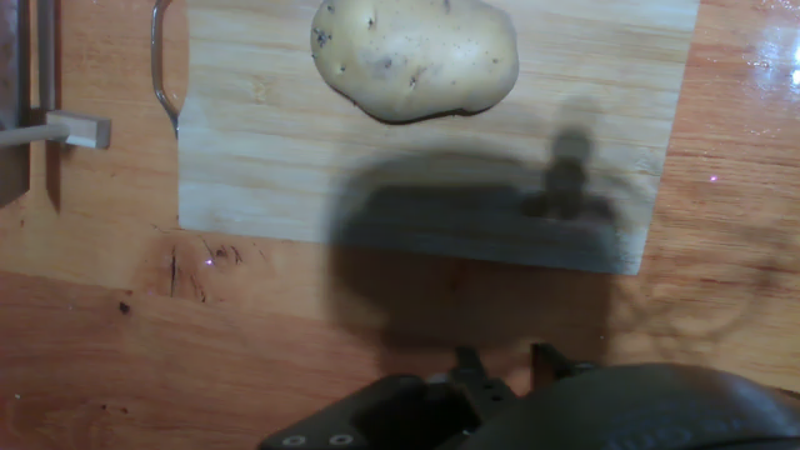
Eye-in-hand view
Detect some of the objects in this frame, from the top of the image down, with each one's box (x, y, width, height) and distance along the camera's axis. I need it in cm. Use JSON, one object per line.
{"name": "wooden cutting board", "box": [179, 0, 520, 274], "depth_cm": 39.2}
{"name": "potato", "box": [311, 0, 208, 121], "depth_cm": 31.4}
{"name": "wooden handled tool", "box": [0, 111, 111, 38], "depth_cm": 38.1}

